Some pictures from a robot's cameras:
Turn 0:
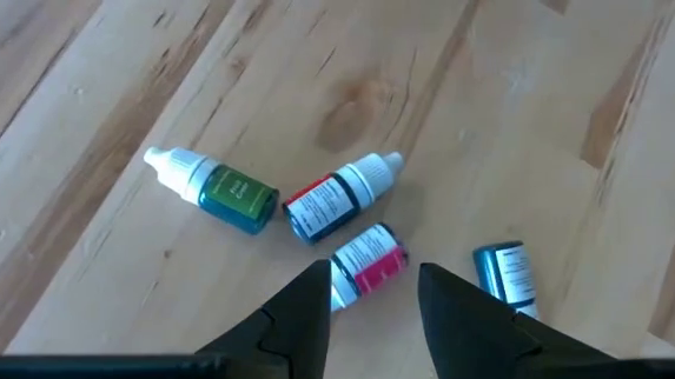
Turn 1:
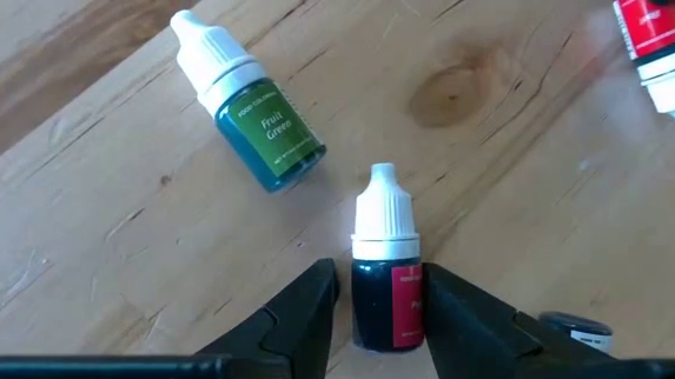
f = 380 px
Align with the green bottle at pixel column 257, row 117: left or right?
Left.
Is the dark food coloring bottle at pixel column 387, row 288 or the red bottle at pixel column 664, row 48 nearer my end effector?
The dark food coloring bottle.
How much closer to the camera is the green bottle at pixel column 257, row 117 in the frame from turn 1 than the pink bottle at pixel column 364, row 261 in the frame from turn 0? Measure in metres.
0.048 m.
